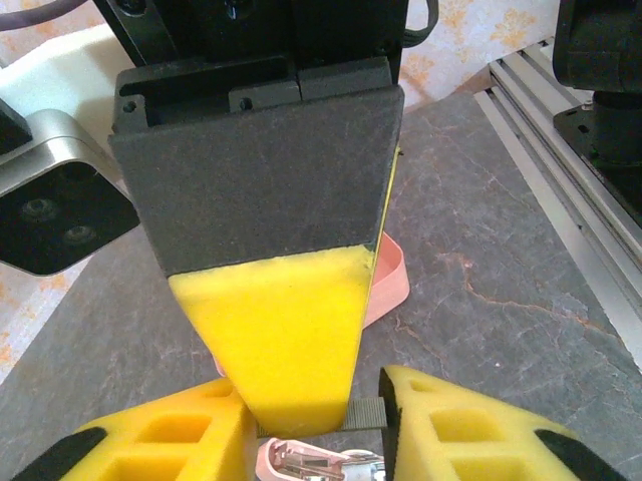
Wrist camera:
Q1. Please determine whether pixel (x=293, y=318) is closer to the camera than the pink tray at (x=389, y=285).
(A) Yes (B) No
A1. (A) Yes

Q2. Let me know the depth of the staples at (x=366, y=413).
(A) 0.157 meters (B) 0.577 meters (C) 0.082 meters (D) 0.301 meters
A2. (C) 0.082 meters

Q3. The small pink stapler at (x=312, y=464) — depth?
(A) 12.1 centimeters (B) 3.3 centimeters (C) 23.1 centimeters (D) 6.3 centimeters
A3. (C) 23.1 centimeters

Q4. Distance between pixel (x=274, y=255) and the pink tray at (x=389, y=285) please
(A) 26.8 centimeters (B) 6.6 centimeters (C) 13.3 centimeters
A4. (A) 26.8 centimeters

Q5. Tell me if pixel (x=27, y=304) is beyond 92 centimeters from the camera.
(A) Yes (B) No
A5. (B) No

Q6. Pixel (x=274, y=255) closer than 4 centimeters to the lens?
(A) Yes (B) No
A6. (B) No

